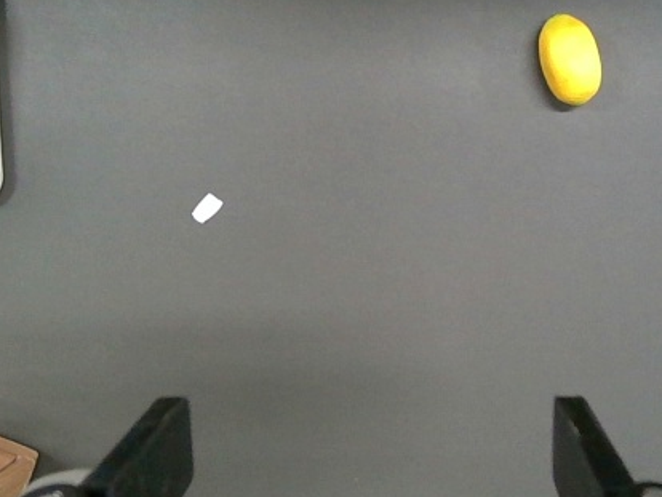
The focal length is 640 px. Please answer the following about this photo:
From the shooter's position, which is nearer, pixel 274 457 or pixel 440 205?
pixel 440 205

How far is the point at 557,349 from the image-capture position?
1.945ft

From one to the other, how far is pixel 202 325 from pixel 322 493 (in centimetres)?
20.3

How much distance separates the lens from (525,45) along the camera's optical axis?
53.7 centimetres

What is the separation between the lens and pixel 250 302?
61.1 cm

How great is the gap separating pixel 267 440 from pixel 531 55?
17.28 inches

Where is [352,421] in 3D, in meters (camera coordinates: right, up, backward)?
(0.022, -0.165, -0.629)

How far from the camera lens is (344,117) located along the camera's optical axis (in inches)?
22.27

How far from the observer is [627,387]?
596 mm

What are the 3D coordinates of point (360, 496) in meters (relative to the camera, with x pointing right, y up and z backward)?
(0.031, -0.241, -0.647)

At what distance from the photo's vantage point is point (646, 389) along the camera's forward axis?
59.5cm

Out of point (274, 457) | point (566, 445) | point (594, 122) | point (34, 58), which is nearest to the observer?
point (566, 445)

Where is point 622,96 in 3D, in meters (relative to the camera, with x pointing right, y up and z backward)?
(0.261, 0.136, -0.536)

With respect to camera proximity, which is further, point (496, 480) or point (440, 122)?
point (496, 480)

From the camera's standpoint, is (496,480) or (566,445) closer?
(566,445)

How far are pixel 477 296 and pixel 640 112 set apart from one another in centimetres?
22.4

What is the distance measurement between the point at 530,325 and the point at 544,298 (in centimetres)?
2.9

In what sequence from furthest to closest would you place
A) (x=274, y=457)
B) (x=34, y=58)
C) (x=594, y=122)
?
1. (x=274, y=457)
2. (x=34, y=58)
3. (x=594, y=122)

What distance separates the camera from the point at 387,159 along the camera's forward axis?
1.867 ft

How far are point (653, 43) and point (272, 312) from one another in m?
0.42

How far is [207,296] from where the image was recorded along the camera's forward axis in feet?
2.01

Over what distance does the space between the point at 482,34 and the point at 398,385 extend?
1.106ft

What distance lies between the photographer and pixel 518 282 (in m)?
0.58
